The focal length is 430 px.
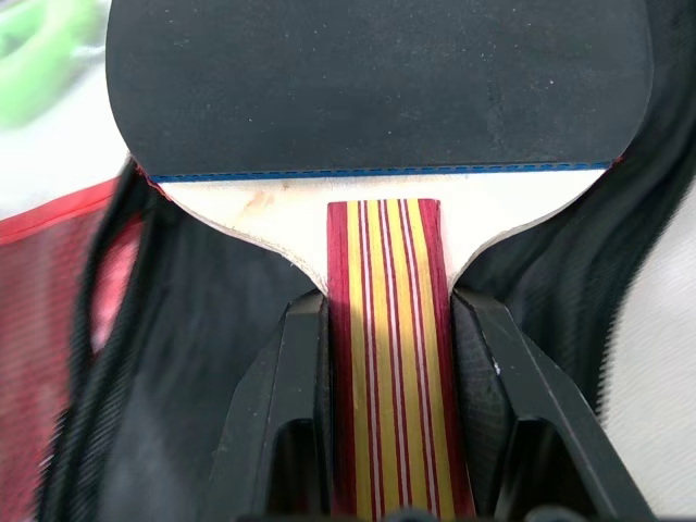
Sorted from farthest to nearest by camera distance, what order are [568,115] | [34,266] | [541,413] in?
[34,266], [568,115], [541,413]

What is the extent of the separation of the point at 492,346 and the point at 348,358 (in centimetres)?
2.6

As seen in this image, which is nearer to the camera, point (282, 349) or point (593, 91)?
point (282, 349)

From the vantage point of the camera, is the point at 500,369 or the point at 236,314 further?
the point at 236,314

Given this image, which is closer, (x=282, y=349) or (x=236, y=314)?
(x=282, y=349)

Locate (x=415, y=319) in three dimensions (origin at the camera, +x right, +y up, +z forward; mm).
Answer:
(14, -11, 82)

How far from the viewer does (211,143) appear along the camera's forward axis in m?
0.11

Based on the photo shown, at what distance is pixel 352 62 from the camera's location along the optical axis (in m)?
0.11

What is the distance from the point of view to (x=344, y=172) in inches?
4.20

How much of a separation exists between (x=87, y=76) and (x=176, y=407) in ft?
0.61

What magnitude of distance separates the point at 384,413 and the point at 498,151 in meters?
0.07

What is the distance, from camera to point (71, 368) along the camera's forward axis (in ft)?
0.49

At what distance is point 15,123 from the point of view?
22.1 centimetres

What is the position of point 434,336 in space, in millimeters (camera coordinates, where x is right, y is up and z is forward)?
(18, -14, 82)

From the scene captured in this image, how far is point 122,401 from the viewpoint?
136 mm

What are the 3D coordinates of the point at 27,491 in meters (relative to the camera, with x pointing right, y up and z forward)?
(-0.099, -0.073, 0.134)

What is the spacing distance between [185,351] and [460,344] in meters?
0.09

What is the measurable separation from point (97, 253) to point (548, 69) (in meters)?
0.16

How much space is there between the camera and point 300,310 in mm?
80

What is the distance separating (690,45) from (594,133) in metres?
0.08

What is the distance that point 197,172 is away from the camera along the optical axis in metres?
0.11

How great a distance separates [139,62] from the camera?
11.4cm

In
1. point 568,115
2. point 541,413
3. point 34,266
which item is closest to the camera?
point 541,413
